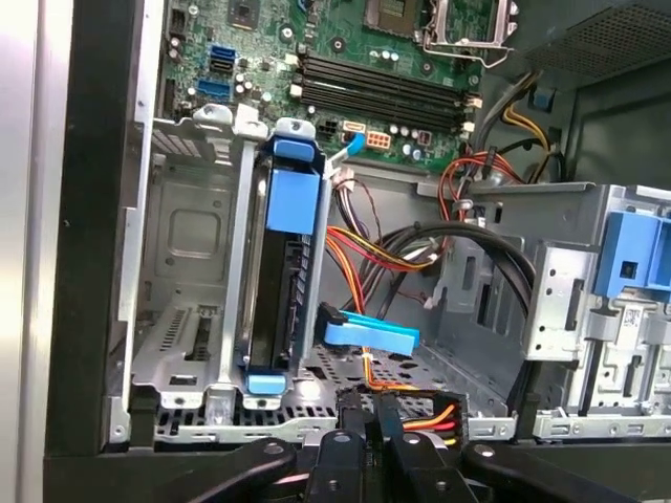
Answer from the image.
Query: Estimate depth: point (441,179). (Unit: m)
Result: 0.339
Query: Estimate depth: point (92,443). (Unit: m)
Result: 0.160
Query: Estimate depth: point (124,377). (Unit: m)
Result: 0.165
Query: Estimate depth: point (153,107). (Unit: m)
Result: 0.156
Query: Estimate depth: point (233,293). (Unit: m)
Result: 0.185
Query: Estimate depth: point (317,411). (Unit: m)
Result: 0.195
